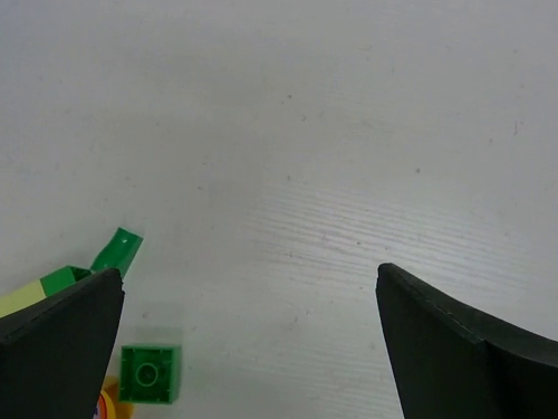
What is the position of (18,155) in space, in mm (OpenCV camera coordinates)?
(-185, -38, 306)

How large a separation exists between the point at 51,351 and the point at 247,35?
0.282m

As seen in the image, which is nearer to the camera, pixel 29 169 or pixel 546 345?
pixel 546 345

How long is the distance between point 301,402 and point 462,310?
0.196m

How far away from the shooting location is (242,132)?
1.018ft

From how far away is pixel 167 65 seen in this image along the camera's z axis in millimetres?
322

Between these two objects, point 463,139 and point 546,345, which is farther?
point 463,139

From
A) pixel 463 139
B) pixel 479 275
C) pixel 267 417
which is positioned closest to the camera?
pixel 267 417

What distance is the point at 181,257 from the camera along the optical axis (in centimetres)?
29.0

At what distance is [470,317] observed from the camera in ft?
0.317

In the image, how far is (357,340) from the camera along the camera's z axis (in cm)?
27.9

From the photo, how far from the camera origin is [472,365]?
8.2cm

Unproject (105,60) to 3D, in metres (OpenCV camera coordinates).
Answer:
(-0.129, -0.110, 0.323)

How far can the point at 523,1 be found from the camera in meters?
0.335

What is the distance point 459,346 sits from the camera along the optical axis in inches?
3.42

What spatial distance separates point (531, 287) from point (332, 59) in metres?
0.205

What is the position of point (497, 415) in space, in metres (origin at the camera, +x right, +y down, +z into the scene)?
(0.036, 0.034, 0.073)

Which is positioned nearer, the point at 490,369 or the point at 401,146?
the point at 490,369

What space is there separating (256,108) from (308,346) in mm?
166

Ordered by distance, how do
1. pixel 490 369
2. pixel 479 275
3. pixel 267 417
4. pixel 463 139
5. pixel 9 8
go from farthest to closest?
1. pixel 9 8
2. pixel 463 139
3. pixel 479 275
4. pixel 267 417
5. pixel 490 369

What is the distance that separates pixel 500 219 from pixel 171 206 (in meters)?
0.221

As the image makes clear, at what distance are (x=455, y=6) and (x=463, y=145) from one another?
0.111 m

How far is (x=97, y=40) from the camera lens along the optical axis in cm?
32.7
